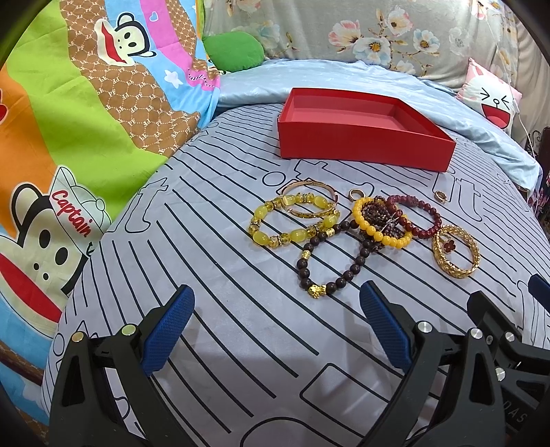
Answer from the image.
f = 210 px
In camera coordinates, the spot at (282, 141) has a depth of 9 in.
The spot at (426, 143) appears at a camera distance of 8 in.
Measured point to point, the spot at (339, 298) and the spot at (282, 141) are 7 in apart.
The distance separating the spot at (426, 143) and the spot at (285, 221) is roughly 8 in.
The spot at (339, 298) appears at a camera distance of 5 in.
